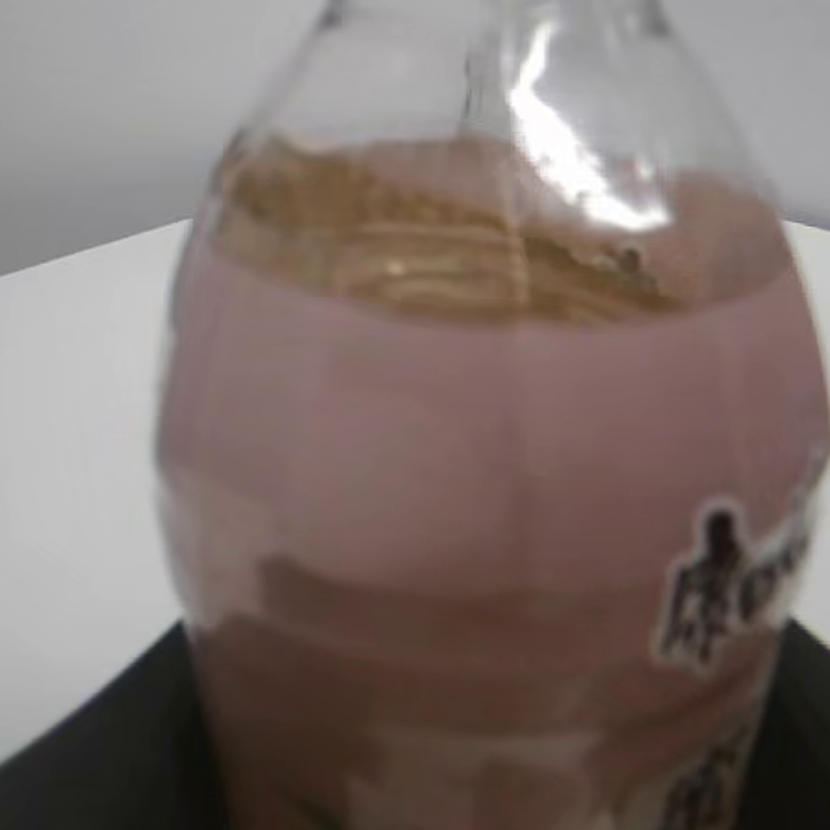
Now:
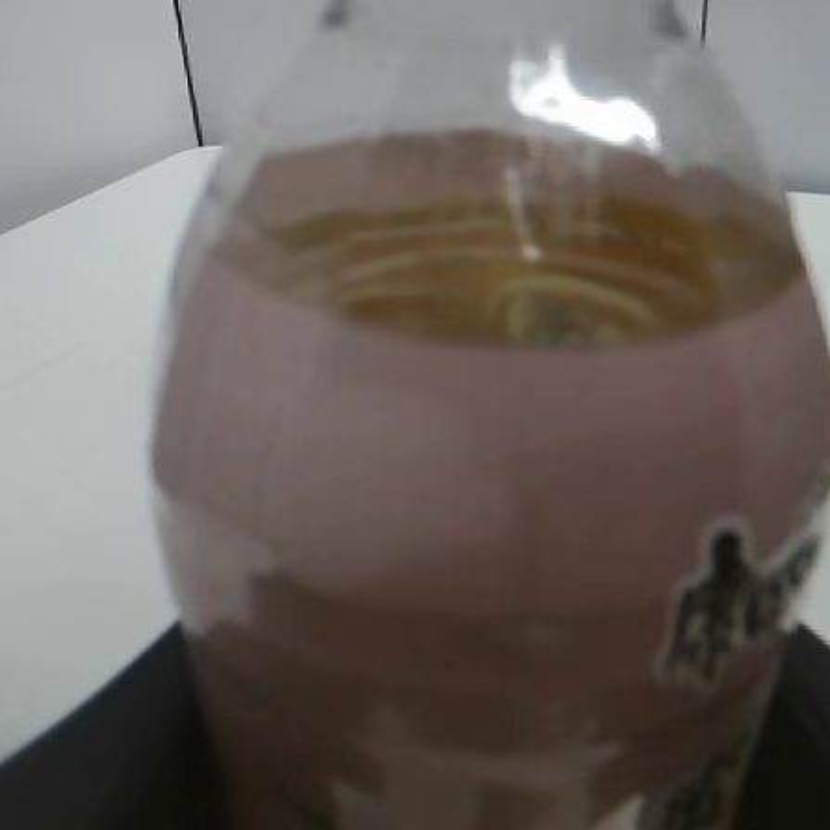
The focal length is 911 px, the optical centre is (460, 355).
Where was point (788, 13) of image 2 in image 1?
out of view
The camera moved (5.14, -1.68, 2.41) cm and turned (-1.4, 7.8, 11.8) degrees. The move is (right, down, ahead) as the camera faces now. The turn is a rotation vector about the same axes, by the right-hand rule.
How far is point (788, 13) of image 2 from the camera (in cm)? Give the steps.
Same point in image 1: out of view, so can't triangulate
Depth ≈ 47.7 cm
